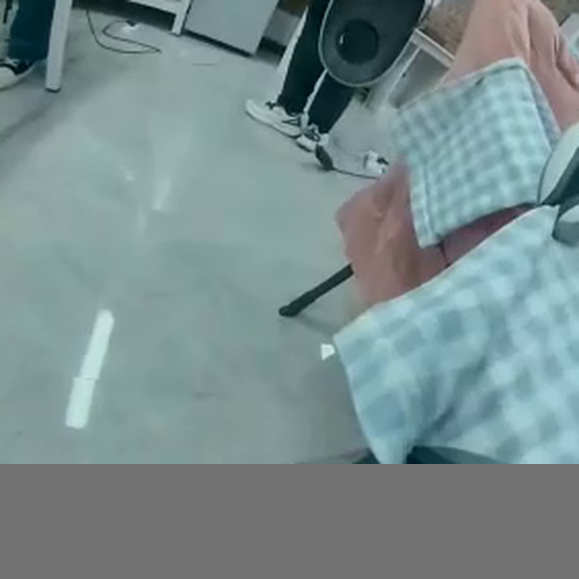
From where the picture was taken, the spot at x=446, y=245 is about 0.278m away.
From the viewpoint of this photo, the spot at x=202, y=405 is 0.571m away.
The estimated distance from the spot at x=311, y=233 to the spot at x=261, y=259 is 0.241m.
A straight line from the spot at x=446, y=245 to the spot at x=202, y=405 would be 0.551m long.
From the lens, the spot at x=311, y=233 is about 1.078m away.
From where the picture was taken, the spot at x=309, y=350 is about 0.730m away.
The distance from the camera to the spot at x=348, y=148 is 1.759m.
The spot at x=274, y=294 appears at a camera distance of 0.827m.
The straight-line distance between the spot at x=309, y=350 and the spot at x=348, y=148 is 1.309m.
